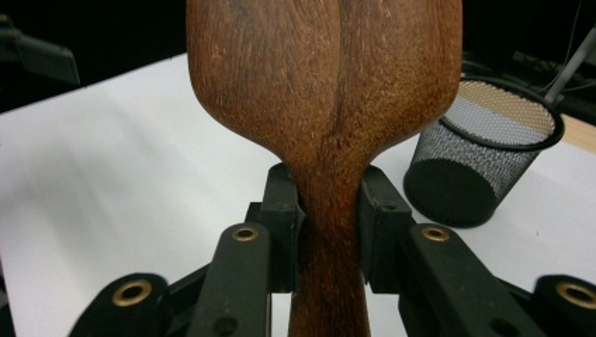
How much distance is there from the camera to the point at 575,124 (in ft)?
1.285

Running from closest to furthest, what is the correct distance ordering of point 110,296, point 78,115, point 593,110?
point 110,296 < point 78,115 < point 593,110

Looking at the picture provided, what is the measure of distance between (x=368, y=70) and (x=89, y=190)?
12.58 inches

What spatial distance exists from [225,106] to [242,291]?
0.140ft

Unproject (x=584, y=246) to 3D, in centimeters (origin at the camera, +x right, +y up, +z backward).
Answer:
(23.7, -6.5, -25.2)

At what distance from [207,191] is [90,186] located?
4.67 inches

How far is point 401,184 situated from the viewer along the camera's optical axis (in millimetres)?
301

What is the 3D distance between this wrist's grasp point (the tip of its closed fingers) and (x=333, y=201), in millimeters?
31

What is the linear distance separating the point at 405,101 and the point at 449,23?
0.021m

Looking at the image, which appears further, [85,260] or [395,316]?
[85,260]

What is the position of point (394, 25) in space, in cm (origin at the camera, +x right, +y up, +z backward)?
(2.3, 3.3, -7.1)

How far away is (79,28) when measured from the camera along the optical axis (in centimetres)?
66.6

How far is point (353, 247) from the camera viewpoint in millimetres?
82

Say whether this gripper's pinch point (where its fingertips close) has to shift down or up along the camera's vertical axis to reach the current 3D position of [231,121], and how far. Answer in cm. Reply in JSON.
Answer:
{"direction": "up", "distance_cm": 1.8}

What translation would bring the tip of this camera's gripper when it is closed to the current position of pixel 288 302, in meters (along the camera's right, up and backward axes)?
(-0.015, -0.092, -0.111)

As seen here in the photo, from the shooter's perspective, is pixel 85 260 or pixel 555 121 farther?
pixel 85 260

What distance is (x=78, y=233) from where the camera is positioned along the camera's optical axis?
26.4 centimetres

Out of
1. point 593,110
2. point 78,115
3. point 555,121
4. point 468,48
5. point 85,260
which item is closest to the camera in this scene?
point 555,121

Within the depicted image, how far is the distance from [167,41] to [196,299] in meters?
0.887

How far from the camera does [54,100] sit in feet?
1.315

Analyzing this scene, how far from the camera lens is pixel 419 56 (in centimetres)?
7.3

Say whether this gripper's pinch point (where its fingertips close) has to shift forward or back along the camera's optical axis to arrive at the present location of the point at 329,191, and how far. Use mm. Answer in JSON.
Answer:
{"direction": "back", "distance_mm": 32}

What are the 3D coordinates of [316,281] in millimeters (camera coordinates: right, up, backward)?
(5, -30, -81)

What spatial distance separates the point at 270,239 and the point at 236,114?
3.1 centimetres

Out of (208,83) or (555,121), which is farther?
(555,121)

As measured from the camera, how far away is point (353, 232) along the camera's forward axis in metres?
0.083

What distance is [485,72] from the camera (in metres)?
1.595
